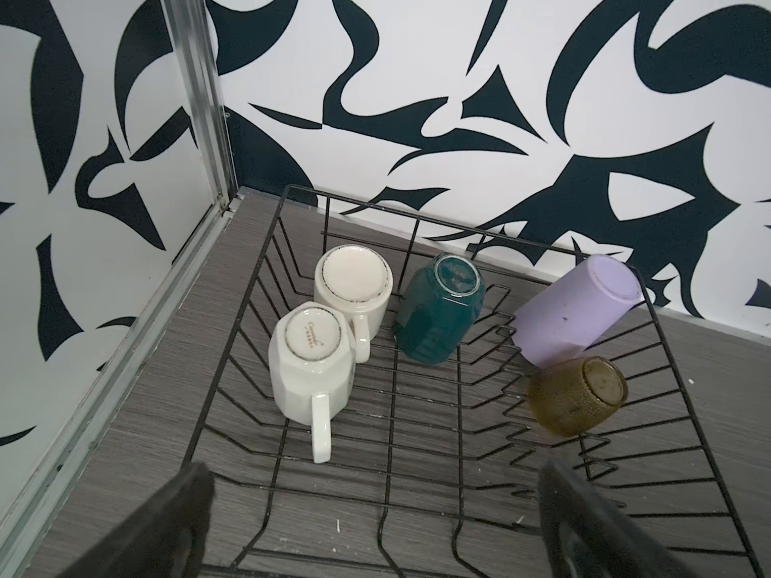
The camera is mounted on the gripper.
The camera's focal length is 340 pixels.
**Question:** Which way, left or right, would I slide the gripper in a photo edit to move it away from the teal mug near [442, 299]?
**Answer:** left

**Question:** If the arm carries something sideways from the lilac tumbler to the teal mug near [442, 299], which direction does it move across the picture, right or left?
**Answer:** left

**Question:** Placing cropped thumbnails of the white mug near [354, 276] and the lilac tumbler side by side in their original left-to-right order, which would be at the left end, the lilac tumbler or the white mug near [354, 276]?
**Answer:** the white mug

